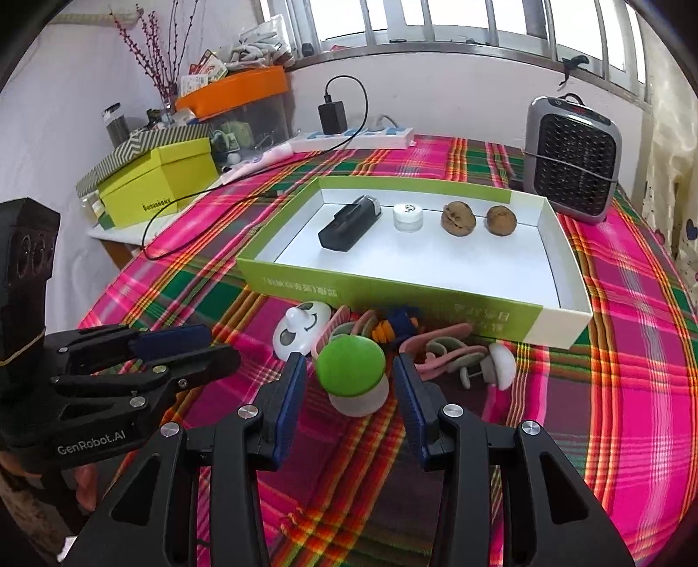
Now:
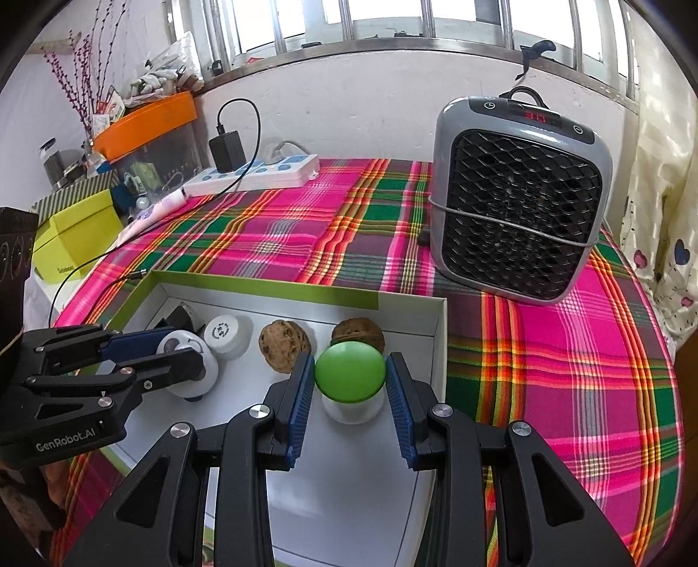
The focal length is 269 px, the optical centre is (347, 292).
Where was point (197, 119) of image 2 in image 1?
[288, 92]
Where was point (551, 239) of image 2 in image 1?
[593, 175]
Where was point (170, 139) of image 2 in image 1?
[265, 105]
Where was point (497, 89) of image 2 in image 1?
[549, 91]
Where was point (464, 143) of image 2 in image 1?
[547, 120]
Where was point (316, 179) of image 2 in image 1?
[415, 145]
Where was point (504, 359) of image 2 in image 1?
[577, 242]
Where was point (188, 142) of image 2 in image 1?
[279, 111]
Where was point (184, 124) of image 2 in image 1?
[278, 93]
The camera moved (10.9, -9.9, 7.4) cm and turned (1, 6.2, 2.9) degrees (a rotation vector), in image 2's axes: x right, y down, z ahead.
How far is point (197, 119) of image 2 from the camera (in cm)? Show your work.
Match in image 1: (288, 92)
Lens distortion: too large to triangulate
Depth by eye ≈ 46.9 cm
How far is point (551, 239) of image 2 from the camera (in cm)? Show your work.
Match in image 1: (593, 175)
Lens distortion: too large to triangulate
Depth by eye ≈ 11.9 cm
